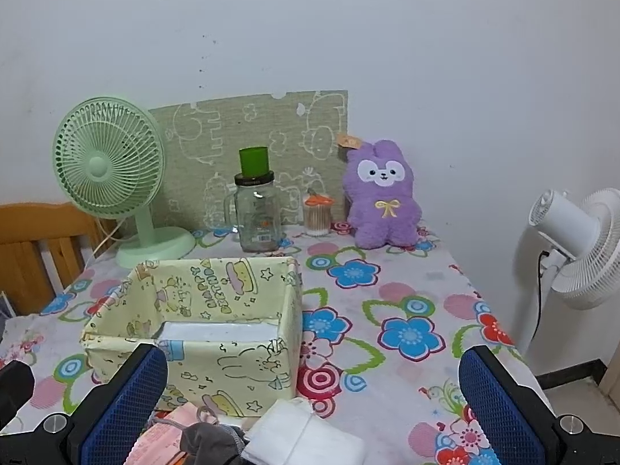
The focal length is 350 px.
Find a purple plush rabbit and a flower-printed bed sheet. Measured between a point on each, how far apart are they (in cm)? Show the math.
Purple plush rabbit: pixel (387, 213), depth: about 61.7 cm
Flower-printed bed sheet: pixel (389, 319), depth: about 43.9 cm
Difference across the image: about 15.6 cm
Depth difference = 61.7 - 43.9 = 17.8 cm
Straight-line distance = sqrt(difference across the image^2 + depth difference^2) = sqrt(15.6^2 + 17.8^2) = 23.7 cm
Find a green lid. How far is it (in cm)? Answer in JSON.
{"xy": [252, 158], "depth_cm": 59.1}
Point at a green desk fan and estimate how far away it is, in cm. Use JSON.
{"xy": [109, 158], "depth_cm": 48.3}
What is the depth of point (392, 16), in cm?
59.7
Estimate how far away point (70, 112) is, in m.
0.450
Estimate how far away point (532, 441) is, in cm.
6.0
